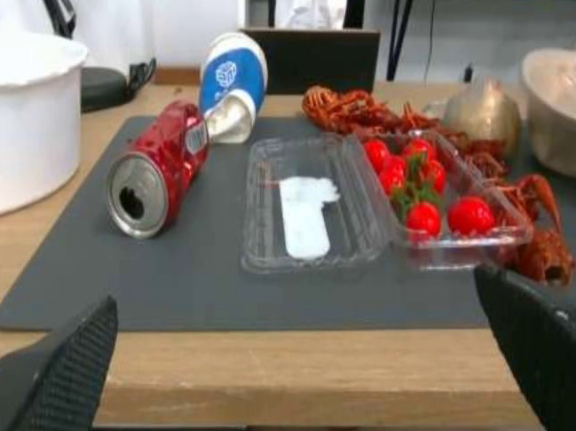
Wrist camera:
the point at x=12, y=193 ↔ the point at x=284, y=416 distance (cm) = 29.0
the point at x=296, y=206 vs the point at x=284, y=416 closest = point at x=284, y=416
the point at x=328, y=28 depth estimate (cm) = 76.1
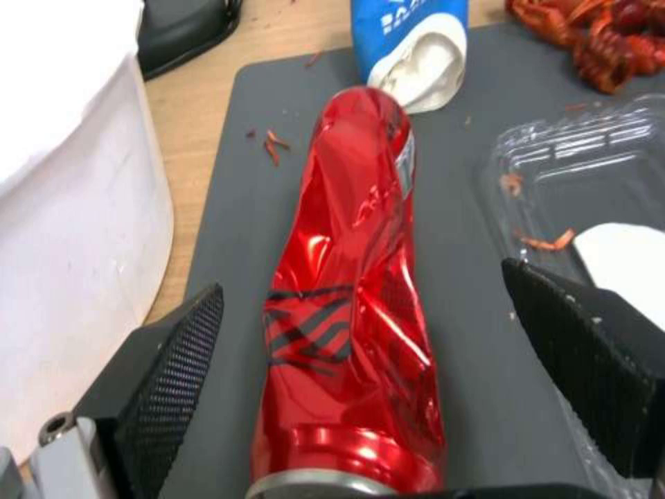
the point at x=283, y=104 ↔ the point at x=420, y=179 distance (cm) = 13.6
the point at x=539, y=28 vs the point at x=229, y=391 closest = point at x=229, y=391
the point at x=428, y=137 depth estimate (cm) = 24.4
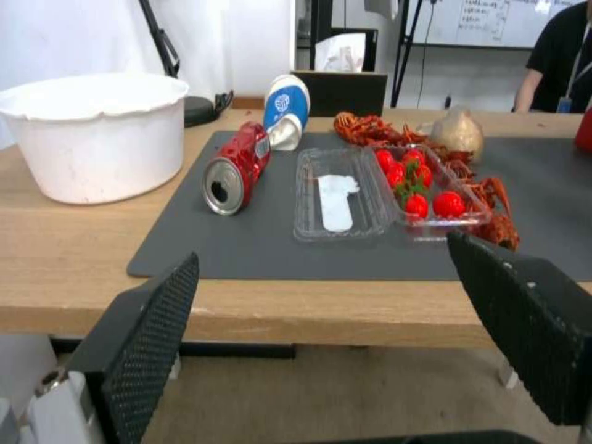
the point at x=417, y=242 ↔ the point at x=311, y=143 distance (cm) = 29.5
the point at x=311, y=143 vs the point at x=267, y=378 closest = point at x=311, y=143
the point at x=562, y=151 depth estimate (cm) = 59.1
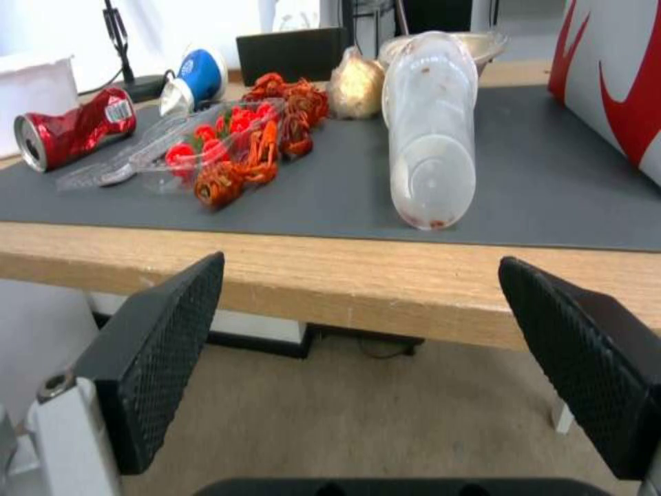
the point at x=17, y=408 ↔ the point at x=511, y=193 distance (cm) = 153.5
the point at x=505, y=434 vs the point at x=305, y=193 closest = point at x=305, y=193
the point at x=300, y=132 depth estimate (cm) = 40.6
